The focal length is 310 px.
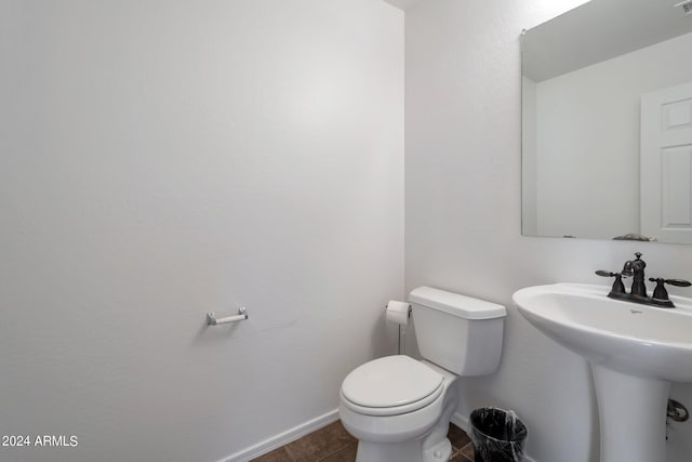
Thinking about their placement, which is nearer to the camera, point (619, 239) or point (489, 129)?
point (619, 239)

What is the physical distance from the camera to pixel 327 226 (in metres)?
1.65

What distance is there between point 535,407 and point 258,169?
1617 millimetres

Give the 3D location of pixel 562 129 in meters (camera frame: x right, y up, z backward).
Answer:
(0.88, 0.41, -1.25)

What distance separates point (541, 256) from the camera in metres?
1.31

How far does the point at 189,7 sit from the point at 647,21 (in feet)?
5.54

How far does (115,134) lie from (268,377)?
121cm

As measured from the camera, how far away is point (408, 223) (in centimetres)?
193

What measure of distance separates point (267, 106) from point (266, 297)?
2.95 feet

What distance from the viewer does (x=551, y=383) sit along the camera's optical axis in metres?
1.27

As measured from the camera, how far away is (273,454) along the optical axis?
147 cm

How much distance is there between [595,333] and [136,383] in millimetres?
1519

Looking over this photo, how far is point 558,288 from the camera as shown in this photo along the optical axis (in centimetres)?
117

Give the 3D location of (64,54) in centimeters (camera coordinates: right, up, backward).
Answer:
(-96, 60, -105)

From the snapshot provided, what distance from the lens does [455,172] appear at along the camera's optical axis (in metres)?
1.63

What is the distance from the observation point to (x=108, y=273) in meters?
1.13

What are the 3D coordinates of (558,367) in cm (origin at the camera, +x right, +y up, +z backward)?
(86, -55, -125)

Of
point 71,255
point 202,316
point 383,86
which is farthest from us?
point 383,86

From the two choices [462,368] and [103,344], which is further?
[462,368]

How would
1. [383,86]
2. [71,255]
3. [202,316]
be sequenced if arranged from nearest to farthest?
[71,255] → [202,316] → [383,86]

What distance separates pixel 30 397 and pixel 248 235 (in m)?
0.89

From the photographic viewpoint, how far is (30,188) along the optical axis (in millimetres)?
1012

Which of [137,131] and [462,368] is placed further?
[462,368]
